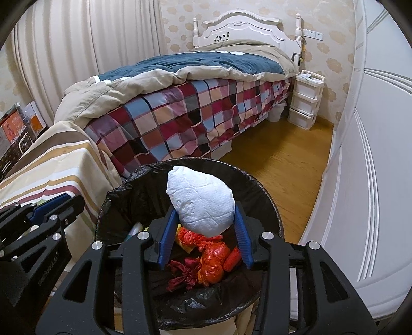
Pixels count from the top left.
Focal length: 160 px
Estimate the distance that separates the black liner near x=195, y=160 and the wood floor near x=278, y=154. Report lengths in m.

approx 1.011 m

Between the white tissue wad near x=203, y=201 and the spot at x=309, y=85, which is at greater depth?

The spot at x=309, y=85 is further away.

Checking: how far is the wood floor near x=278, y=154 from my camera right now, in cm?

About 112.0 cm.

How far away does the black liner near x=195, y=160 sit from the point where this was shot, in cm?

The depth is 28.7 cm.

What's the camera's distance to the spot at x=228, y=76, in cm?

Looks like 61.6 cm.

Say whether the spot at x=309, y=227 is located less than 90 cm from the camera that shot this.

Yes

